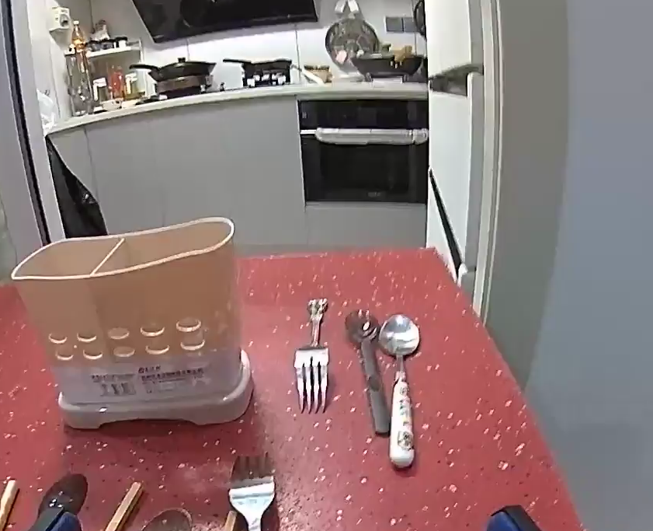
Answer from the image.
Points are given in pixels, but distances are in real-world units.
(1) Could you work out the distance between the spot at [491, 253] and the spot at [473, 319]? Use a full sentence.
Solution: The distance from the spot at [491, 253] to the spot at [473, 319] is 86 millimeters.
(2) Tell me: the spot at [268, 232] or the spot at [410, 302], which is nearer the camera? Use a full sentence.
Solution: Comparing the spot at [268, 232] and the spot at [410, 302], the smaller distance from the camera belongs to the spot at [410, 302].
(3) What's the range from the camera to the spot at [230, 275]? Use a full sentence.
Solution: The depth of the spot at [230, 275] is 307 millimeters.
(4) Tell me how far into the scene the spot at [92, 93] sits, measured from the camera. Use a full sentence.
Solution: The spot at [92, 93] appears at a camera distance of 2277 millimeters.
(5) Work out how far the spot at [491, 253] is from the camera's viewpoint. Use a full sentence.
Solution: Looking through the camera, the spot at [491, 253] is about 503 millimeters away.
